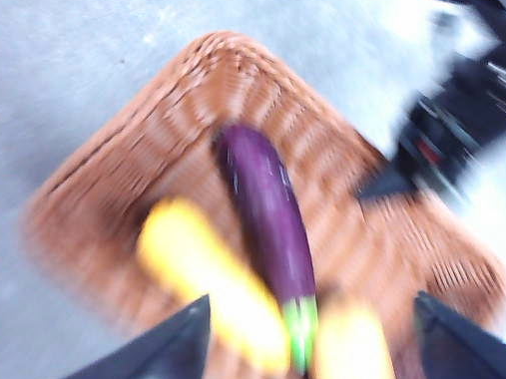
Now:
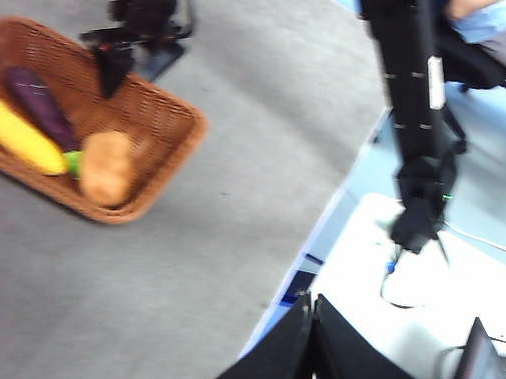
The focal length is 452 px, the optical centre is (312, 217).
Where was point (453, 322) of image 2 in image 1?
out of view
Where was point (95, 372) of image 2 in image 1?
out of view
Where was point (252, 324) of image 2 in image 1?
out of view
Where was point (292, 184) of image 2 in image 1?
hidden
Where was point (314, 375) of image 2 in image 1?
on the gripper
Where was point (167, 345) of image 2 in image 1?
out of view
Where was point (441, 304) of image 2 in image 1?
out of view
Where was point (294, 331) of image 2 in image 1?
on the gripper
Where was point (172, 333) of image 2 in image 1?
out of view
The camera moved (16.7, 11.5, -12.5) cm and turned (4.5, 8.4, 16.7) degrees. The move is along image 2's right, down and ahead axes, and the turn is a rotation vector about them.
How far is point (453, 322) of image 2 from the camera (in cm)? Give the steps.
Match in image 1: out of view, so can't triangulate
Estimated depth ≈ 62.1 cm
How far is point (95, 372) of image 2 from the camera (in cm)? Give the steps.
Match in image 1: out of view, so can't triangulate
Estimated depth ≈ 45.8 cm
